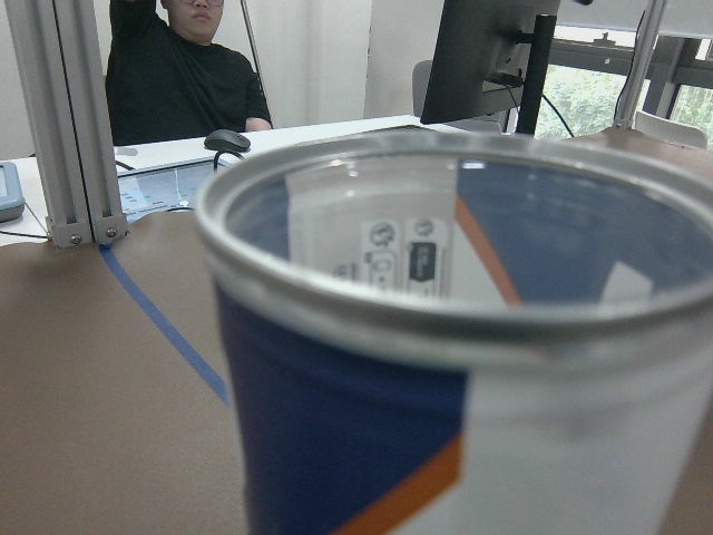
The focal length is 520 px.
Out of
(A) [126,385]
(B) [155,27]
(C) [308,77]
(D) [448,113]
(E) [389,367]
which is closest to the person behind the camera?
(E) [389,367]

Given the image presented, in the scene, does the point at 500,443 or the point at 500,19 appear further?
the point at 500,19

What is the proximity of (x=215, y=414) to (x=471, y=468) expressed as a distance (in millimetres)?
224

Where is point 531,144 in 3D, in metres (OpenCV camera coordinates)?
(0.075, -0.054, 0.221)

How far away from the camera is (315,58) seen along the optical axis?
2.421m

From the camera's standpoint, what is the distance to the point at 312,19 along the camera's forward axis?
93.23 inches

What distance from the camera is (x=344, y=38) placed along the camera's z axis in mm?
2278

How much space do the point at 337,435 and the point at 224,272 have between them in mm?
57

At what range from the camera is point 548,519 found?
0.164 m

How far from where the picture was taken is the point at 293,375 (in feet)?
0.433

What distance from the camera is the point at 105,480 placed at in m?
0.276

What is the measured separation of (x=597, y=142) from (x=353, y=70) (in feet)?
4.748

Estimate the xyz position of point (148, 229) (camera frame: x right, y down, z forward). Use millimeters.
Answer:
(-221, -43, 551)

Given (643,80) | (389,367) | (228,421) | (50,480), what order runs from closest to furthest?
(389,367) < (50,480) < (228,421) < (643,80)

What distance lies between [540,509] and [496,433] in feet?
0.141

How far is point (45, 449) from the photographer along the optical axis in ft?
0.956

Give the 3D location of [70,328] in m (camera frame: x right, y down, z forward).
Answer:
(-0.218, 0.045, 0.393)

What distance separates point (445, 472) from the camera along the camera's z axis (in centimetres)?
13.5

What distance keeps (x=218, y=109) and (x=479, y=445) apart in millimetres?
1440

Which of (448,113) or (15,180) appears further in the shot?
(448,113)

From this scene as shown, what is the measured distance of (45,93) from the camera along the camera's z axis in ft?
1.435

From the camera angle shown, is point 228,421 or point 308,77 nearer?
point 228,421

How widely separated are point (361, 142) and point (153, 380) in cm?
22.8
